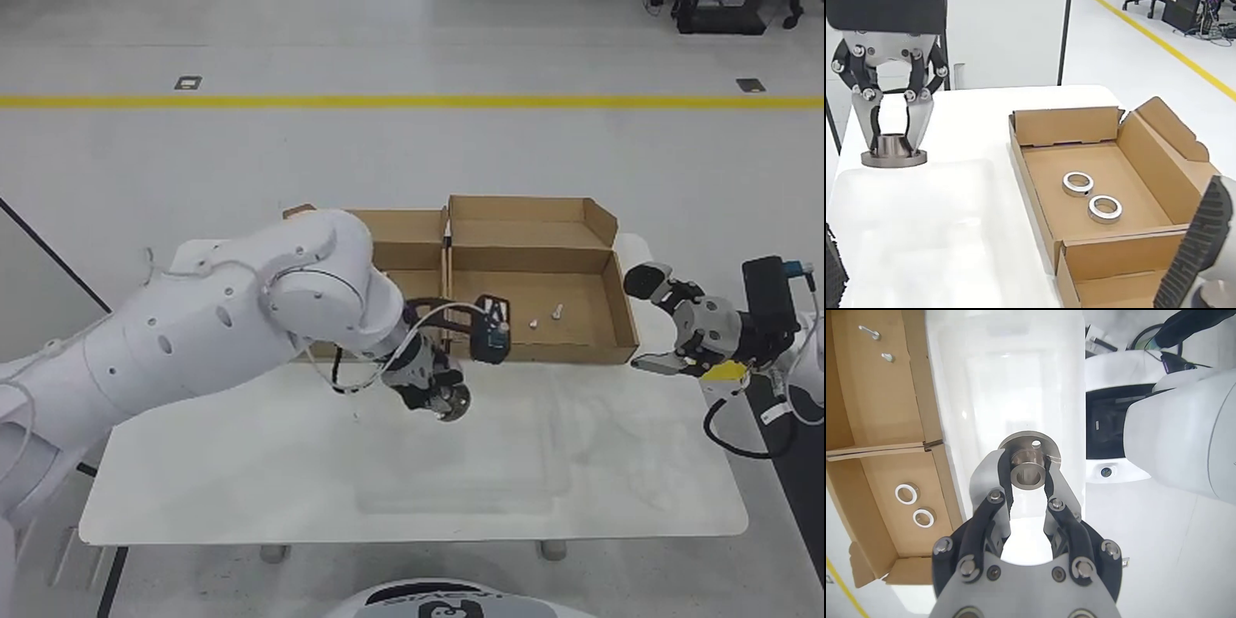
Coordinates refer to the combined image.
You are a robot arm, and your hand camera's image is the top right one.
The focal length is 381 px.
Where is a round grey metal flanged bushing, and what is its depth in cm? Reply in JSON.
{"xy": [893, 158], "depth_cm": 31.9}
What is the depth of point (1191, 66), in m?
2.930
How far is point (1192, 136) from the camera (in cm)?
80.2
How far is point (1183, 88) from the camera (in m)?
2.613
